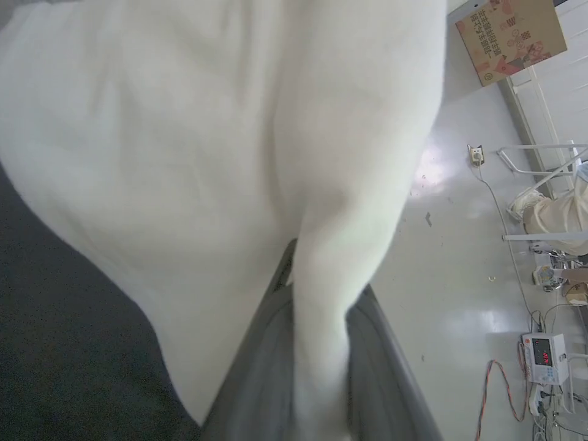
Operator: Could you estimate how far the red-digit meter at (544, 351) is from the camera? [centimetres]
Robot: The camera is 141.9 cm from the red-digit meter at (544, 351).
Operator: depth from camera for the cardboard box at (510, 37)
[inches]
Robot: Roughly 72.8 in from the viewpoint.
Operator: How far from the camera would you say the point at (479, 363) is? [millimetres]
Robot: That's 1228 mm.
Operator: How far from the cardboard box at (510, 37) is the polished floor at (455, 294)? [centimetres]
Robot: Estimated: 180.2 cm.
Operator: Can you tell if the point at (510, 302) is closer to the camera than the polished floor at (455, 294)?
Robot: no
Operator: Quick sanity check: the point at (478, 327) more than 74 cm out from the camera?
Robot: yes
